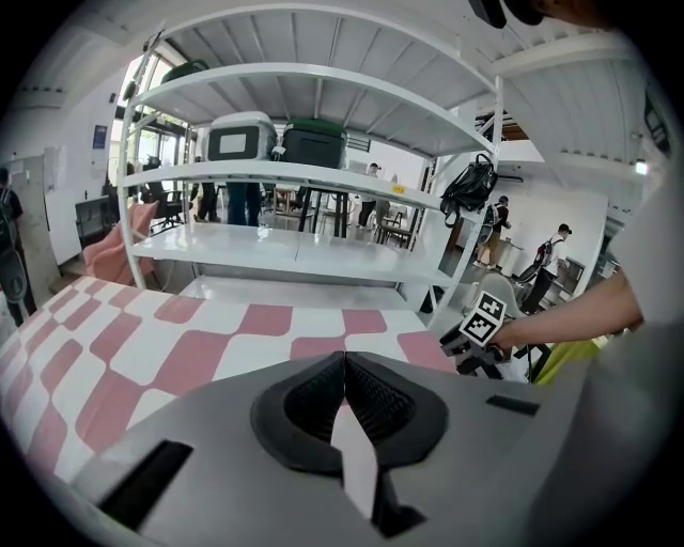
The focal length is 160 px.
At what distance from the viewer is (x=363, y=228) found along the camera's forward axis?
431.6cm

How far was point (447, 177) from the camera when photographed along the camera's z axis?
1030 millimetres

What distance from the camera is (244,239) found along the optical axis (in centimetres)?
83.1

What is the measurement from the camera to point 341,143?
0.612 meters

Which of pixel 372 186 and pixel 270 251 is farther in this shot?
pixel 270 251

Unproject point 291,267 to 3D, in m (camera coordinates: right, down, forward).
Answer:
(-0.231, -0.019, 0.696)

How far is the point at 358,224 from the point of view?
437.2 centimetres

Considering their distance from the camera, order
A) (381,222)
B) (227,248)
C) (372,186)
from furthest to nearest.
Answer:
(381,222) > (227,248) > (372,186)

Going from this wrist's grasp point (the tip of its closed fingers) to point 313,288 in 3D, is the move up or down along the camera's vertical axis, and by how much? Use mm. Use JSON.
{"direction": "down", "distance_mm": 92}

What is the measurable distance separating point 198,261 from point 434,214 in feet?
5.311

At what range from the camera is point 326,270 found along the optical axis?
0.735 metres

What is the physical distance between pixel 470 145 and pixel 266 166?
3.512 feet

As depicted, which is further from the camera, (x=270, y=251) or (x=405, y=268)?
(x=405, y=268)

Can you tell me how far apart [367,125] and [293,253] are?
3.110ft

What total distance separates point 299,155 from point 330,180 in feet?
0.658

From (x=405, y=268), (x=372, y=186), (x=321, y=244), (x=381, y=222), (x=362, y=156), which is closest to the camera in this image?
(x=372, y=186)

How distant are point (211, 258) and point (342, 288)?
40.19 inches

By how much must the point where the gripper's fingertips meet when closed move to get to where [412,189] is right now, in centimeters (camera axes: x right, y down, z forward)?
(29.0, -41.1, 51.5)

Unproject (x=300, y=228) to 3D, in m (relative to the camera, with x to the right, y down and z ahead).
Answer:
(-0.430, -0.444, 1.574)

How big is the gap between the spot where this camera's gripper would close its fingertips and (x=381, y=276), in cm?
71.5

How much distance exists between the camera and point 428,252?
4.225 feet

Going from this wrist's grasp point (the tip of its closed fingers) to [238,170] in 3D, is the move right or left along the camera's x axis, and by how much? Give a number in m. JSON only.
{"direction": "left", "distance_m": 0.398}

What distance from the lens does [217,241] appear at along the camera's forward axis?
2.428ft

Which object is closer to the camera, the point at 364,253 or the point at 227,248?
the point at 227,248

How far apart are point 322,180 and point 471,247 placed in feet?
3.020

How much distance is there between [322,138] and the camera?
22.86 inches

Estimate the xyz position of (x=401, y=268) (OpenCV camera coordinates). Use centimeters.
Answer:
(33.2, -1.8, 89.2)
